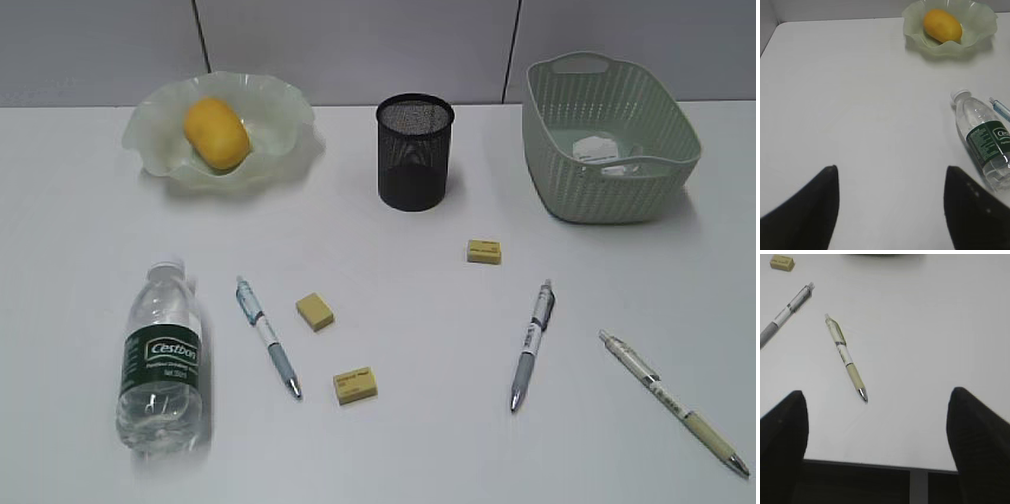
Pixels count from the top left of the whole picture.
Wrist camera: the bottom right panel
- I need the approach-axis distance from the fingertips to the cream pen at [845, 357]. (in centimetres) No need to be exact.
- 25 centimetres
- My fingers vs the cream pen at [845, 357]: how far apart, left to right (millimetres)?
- left by 40 millimetres
